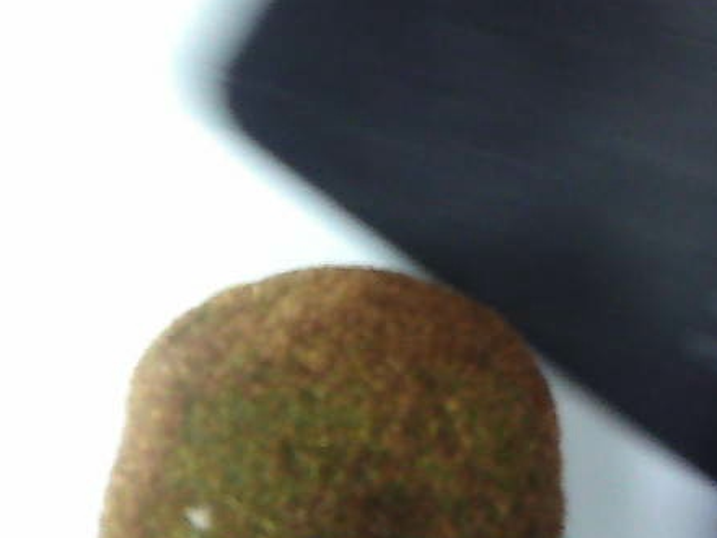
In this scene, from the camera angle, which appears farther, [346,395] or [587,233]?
[587,233]

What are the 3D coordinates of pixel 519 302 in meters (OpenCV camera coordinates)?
(0.026, 0.006, 0.121)

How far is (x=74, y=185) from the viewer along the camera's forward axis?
0.454 feet

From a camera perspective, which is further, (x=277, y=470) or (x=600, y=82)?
(x=600, y=82)

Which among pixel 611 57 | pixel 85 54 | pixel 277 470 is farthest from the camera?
pixel 85 54

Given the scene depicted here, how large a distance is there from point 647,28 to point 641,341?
0.050 m

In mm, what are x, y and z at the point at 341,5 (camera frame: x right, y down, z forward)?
(-3, -45, 125)

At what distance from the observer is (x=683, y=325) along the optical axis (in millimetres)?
115

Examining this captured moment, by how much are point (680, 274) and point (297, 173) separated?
0.065 metres

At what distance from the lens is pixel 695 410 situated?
0.115 metres

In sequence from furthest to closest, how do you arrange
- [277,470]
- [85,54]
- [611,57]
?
[85,54], [611,57], [277,470]

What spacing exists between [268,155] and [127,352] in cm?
4.4

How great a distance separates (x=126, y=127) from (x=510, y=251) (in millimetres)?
72

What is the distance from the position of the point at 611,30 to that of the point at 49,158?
0.101 m

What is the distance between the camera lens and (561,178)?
0.118 metres

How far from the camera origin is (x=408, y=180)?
124 millimetres

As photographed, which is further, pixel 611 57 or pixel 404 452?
pixel 611 57

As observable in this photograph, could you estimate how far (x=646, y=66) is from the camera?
114mm

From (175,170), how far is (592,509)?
9.2 centimetres

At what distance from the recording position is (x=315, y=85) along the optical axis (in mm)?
127

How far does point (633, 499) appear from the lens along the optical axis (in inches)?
4.67

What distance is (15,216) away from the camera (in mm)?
141

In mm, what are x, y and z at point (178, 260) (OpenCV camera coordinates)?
(-32, -2, 135)
